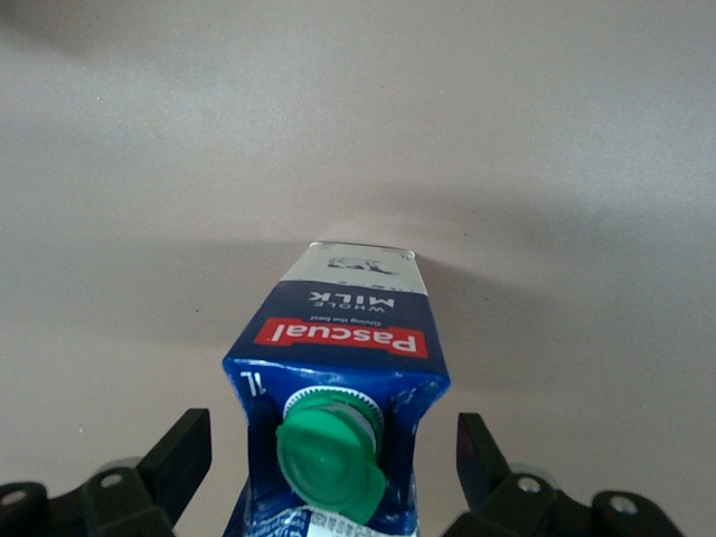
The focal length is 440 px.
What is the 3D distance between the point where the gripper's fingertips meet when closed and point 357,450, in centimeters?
4.8

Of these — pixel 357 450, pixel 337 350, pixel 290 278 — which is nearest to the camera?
pixel 357 450

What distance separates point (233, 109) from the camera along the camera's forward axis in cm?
29.2

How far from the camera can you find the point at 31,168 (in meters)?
0.307

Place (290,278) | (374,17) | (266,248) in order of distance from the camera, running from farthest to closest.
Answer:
(266,248) → (374,17) → (290,278)

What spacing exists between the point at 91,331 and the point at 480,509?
0.345 m

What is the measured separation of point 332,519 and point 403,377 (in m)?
0.050

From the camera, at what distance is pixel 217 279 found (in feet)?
1.065

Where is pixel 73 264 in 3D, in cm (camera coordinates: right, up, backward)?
(-21.8, 0.7, -32.6)

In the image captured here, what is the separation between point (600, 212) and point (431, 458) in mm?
232

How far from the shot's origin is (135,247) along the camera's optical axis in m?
0.321

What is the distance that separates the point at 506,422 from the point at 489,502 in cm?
27.2

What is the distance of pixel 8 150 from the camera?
1.000 feet

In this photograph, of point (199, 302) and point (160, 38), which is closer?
point (160, 38)

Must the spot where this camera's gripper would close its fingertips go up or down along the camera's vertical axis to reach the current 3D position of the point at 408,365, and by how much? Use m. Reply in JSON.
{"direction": "up", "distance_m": 0.033}

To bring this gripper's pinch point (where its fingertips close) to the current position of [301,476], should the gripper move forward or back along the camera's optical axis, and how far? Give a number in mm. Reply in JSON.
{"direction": "back", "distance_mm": 41}

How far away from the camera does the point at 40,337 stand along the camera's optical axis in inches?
13.51

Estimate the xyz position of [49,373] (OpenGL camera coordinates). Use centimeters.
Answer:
(-25.5, -8.2, -35.2)

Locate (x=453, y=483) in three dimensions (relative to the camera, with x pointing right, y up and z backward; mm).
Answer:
(78, -178, -365)

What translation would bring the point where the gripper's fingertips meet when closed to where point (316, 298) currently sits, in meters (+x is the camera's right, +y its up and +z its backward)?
(-0.009, 0.052, -0.022)

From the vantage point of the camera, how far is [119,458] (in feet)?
1.218

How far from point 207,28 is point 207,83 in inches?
1.31

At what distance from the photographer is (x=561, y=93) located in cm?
28.2

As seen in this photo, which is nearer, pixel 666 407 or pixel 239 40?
pixel 239 40

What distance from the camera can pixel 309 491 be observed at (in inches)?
4.88

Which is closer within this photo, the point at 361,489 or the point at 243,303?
the point at 361,489

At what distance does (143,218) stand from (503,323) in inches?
10.91
